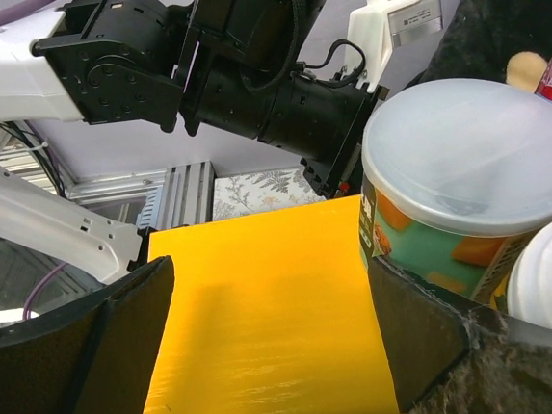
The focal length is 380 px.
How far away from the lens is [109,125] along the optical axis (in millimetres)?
676

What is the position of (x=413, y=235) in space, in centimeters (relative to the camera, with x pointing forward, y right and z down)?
(12.2, 4.4, 0.9)

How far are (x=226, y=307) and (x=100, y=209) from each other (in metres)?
0.64

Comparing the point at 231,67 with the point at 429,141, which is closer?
the point at 429,141

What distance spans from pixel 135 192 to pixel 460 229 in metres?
0.71

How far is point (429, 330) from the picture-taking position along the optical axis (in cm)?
9.3

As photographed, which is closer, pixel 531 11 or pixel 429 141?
pixel 429 141

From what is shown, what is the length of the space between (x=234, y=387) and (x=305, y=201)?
520 mm

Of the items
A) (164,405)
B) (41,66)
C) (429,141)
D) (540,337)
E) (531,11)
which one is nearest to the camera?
(540,337)

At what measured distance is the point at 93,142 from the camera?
70.3 centimetres

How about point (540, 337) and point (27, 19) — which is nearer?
point (540, 337)

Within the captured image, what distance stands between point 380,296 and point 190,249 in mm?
101

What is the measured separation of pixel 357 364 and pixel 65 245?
350mm

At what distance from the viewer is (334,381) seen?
5.67 inches

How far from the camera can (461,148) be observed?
12.0 centimetres

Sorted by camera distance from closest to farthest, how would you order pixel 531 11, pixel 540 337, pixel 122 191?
pixel 540 337 < pixel 531 11 < pixel 122 191

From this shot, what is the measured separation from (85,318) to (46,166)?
72.7 centimetres

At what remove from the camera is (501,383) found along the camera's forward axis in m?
0.06

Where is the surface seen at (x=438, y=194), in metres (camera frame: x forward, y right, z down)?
(0.113, 0.049, -0.004)

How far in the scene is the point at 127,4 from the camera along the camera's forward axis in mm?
240

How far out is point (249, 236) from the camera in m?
0.20

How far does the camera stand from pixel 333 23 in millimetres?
562

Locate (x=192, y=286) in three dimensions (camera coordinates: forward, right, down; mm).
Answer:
(180, -40, 38)
